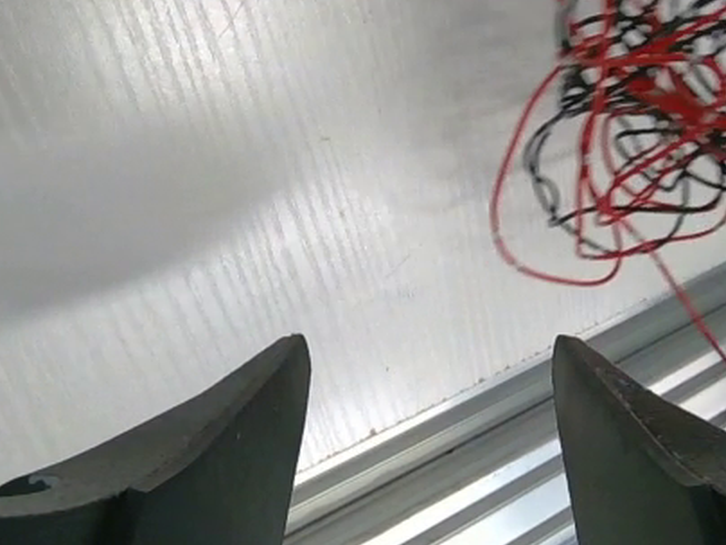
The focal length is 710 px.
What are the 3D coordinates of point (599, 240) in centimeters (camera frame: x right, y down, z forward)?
(8.8, -1.2, 26.1)

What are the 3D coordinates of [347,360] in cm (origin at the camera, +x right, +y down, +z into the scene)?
(-0.7, 2.9, 23.4)

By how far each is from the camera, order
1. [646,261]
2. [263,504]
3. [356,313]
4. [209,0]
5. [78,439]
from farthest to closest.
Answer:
[646,261] > [356,313] > [78,439] > [209,0] > [263,504]

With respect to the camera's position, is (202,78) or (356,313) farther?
(356,313)

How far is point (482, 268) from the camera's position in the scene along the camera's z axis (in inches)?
9.57

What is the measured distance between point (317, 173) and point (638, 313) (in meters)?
0.153

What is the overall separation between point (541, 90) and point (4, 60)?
154mm

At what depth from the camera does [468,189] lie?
23.0 cm

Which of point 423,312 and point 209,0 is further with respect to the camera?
point 423,312

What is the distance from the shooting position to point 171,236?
19.9 centimetres

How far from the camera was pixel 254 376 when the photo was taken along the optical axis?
12.1cm

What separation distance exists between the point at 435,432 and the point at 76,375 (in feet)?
0.408

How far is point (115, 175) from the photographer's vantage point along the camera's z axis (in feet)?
0.619

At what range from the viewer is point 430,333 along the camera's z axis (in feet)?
0.798

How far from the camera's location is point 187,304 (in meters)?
0.207

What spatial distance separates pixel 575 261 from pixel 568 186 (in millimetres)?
30

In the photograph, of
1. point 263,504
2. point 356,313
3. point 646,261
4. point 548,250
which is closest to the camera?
point 263,504

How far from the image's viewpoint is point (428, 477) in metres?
0.265

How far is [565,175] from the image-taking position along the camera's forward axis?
244 mm

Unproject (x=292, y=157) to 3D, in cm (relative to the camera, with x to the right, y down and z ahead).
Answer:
(-2.2, -3.3, 20.5)

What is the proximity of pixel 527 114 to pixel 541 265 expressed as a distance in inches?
2.20

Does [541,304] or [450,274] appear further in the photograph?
[541,304]
